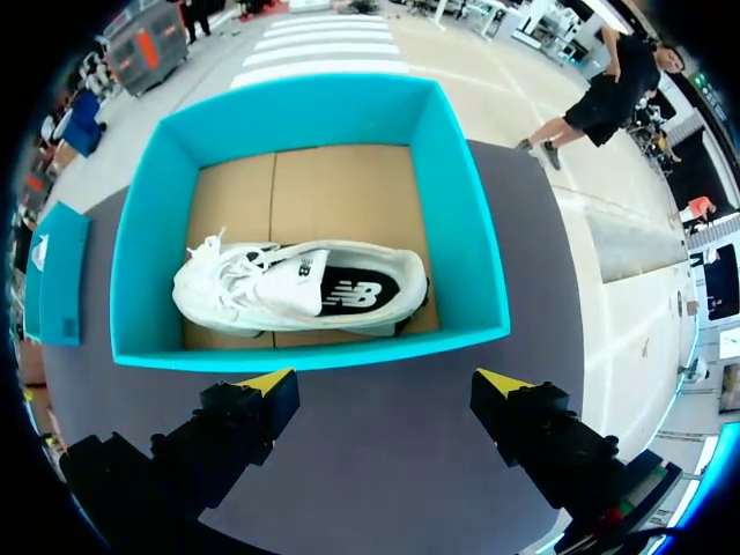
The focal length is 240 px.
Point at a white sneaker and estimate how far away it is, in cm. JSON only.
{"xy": [245, 289], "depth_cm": 19.0}
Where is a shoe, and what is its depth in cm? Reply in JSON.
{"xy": [550, 150], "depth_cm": 146.2}
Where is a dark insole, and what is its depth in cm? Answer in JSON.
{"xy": [350, 289], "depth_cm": 25.3}
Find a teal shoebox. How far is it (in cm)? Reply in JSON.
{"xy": [286, 115], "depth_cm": 24.0}
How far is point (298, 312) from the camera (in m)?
0.186
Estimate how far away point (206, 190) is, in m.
0.281
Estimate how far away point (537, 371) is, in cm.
32.2
